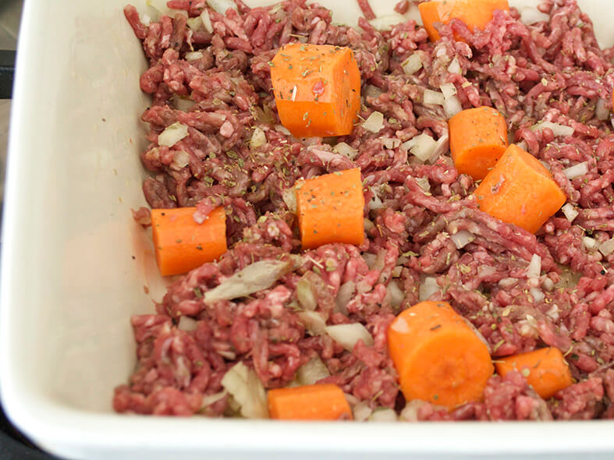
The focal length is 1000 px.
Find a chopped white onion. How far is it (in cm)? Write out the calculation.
Position in the image: (248, 280)
Edges: (204, 299), (290, 262)
Apparent size = sqrt((290 - 204)**2 + (299 - 262)**2) = 94 px
True size ~ 3.1 cm
Depth = focal length * true size / apparent size = 1000 * 3.1 / 94 = 33.0 cm
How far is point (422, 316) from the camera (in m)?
0.319
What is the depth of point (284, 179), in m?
0.368
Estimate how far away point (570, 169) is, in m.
0.385
